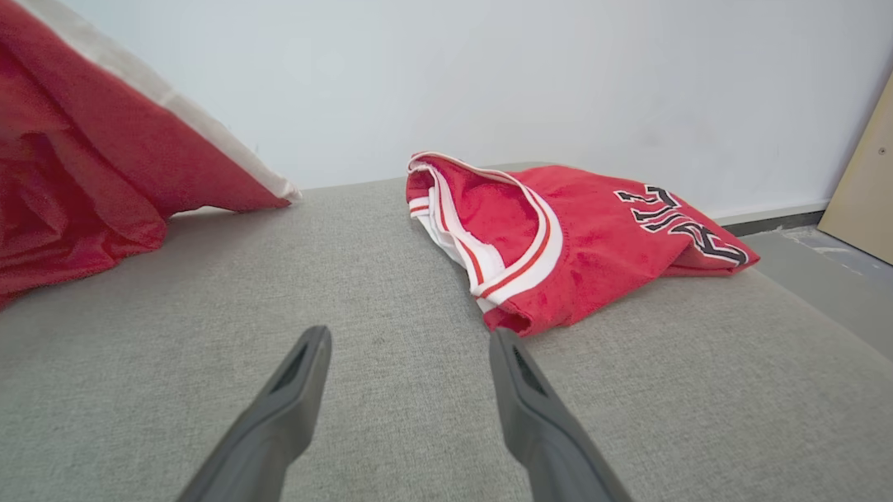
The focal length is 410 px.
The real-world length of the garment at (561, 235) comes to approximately 21 cm.
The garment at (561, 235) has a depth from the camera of 25 cm.
